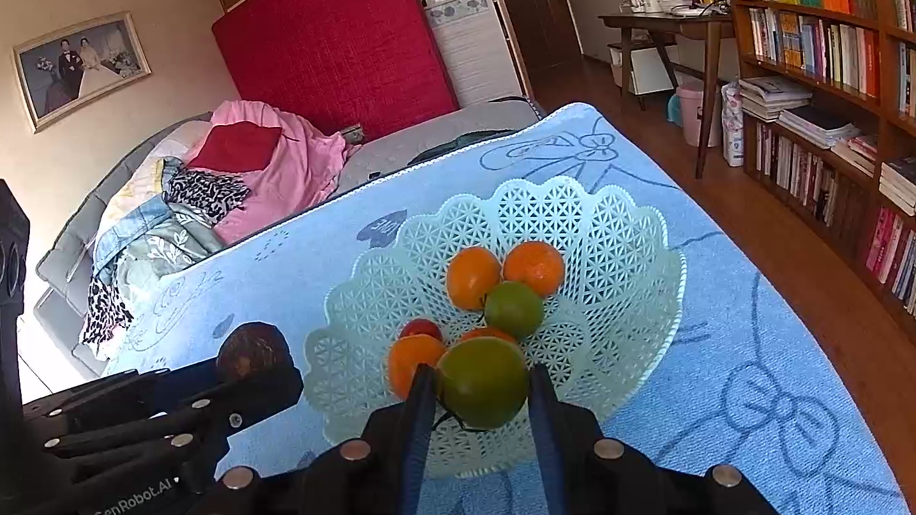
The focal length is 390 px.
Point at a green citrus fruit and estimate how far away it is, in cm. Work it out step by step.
Pixel: (484, 377)
Edge pixels: (479, 337), (486, 429)
Span in the image = √((486 − 479)² + (429 − 337)²) = 92 px
Real span ≈ 2.8 cm
Distance from the camera = focal length × real span ÷ span in the image = 390 × 2.8 ÷ 92 = 11.9 cm
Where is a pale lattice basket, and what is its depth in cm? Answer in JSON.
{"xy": [611, 319], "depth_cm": 21.5}
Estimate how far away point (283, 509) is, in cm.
6.3
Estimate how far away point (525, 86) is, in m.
3.16
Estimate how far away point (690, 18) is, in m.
1.17
